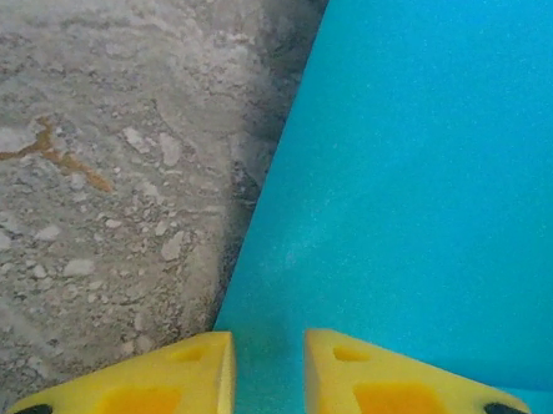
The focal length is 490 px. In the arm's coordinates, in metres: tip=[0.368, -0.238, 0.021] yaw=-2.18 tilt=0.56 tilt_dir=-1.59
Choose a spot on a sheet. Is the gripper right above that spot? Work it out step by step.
Sheet: at (452, 124)
Going straight down, the gripper lands at: (262, 355)
Error right in the picture ≈ 0.044 m
Error up in the picture ≈ 0.043 m
Picture right, in the arm's axes = (cos(yaw), sin(yaw)) = (cos(-2.18), sin(-2.18)) = (-0.572, -0.820)
Picture up, in the arm's axes = (-sin(yaw), cos(yaw)) = (0.820, -0.572)
Move = error right × picture right + error up × picture up = 0.044 × (-0.572, -0.820) + 0.043 × (0.820, -0.572) = (0.010, -0.061) m
Target = tip + move = (0.368, -0.238) + (0.010, -0.061) = (0.378, -0.299) m
Length of the move = √(0.010² + (-0.061)²) = 0.062 m
Lined up (within 0.02 m)? 0.062 ≥ 0.02, so no
